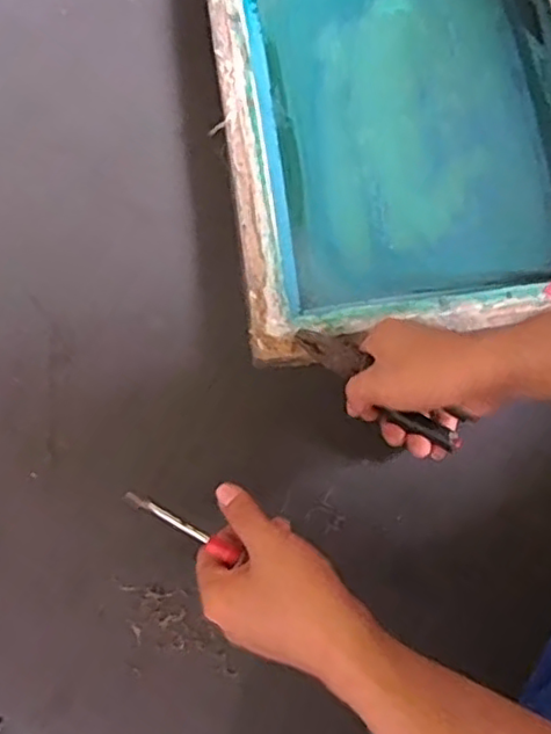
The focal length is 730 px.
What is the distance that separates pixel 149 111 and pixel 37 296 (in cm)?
19.9

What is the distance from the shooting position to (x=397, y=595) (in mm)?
542

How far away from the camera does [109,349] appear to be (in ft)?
1.984

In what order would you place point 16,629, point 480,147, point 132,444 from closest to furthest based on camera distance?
point 16,629, point 132,444, point 480,147

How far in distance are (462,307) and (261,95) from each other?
0.277 metres

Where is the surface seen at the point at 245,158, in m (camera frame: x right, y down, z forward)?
(-0.026, -0.179, 0.618)

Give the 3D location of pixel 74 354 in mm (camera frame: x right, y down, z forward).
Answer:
(-165, -11, 602)

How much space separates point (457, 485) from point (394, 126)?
32.6cm

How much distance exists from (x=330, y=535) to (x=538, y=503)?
0.534 ft

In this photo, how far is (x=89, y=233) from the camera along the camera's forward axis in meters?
0.635

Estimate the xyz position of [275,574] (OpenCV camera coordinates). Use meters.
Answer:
(0.000, 0.122, 0.432)

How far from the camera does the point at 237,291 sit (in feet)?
2.010

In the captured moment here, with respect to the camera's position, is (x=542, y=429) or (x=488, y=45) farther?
(x=488, y=45)

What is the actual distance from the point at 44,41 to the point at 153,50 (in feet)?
0.346

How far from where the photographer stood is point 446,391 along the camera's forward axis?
493mm

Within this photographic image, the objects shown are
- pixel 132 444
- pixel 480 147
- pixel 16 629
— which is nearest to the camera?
pixel 16 629

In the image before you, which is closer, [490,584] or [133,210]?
[490,584]

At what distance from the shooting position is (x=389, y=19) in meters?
0.684

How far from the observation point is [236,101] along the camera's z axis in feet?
2.078

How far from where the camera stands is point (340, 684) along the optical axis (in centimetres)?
41.4

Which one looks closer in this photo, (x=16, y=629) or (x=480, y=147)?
(x=16, y=629)

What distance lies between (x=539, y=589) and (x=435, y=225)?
308 millimetres

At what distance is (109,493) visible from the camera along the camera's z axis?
56.8 centimetres
